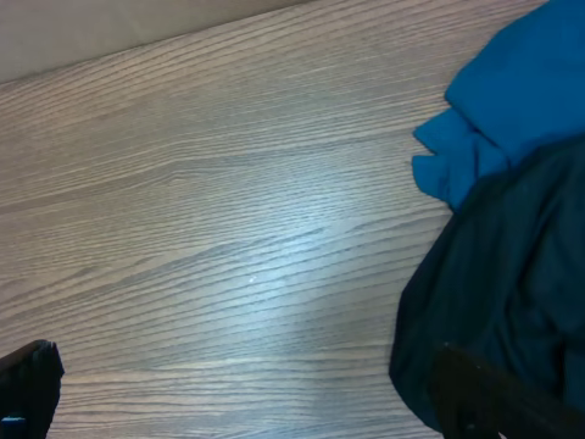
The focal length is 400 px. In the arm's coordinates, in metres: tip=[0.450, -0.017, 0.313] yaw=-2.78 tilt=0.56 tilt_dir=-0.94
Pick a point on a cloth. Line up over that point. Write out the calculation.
Cloth: pixel (544, 89)
Where the gripper would land: (297, 286)
Gap right in the image ≈ 0.226 m
Gap up in the image ≈ 0.182 m
Image right, in the arm's axes = (cos(yaw), sin(yaw)) = (cos(-2.78), sin(-2.78)) = (-0.935, -0.354)
Image up, in the arm's axes = (-sin(yaw), cos(yaw)) = (0.354, -0.935)
Move = gap right * image right + gap up * image up = 0.226 * (-0.935, -0.354) + 0.182 * (0.354, -0.935) = (-0.147, -0.250) m
Target = tip + move = (0.450, -0.017) + (-0.147, -0.250) = (0.303, -0.267) m
Distance to move = sqrt((-0.147)^2 + (-0.250)^2) = 0.290 m
Already lined up (within 0.02 m)? 0.290 >= 0.02, so no
